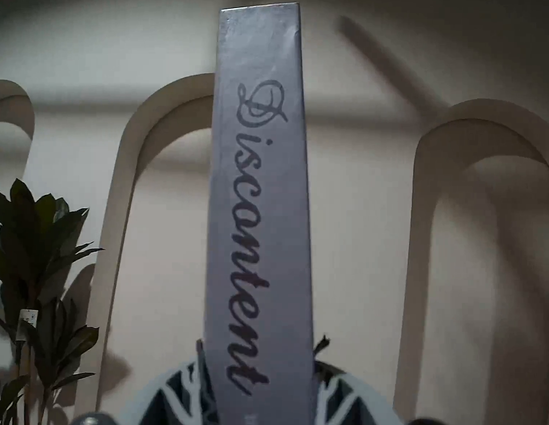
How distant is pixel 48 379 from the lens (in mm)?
1251

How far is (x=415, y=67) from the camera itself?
159.8 cm

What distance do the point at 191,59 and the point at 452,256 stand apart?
1503 mm

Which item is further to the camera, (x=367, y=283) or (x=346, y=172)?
(x=346, y=172)

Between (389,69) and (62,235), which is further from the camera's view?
(389,69)

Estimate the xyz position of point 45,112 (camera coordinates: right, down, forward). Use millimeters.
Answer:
(-1134, -523, 1670)

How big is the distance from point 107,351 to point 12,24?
1975mm

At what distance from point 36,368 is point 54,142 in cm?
104.8

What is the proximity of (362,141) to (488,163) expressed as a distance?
66.7cm

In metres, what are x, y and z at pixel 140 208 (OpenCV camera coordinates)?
(-0.656, -0.030, 1.714)

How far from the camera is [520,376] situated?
1.387 meters

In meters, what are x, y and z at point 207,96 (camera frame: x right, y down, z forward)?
(-0.337, -0.597, 1.840)

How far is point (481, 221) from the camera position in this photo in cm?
158.8

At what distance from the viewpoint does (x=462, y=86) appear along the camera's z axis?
156.2cm

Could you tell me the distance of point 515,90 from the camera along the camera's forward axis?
1546 mm

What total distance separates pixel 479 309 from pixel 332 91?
45.59 inches

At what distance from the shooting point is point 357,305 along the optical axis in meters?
1.341

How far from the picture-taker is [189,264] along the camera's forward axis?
162.3cm

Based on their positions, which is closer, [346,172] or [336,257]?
[336,257]

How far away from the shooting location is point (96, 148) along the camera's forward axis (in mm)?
1593

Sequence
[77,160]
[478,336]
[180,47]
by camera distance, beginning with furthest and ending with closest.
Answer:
1. [180,47]
2. [77,160]
3. [478,336]

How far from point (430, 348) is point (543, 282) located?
2.040 ft

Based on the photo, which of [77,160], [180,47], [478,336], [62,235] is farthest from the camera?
[180,47]
